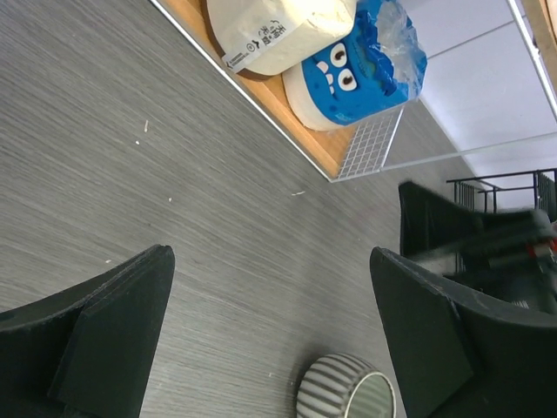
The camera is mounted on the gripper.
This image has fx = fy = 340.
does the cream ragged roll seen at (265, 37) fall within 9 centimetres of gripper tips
no
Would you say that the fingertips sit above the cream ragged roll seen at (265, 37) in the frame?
no
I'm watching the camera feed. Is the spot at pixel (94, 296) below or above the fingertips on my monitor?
below
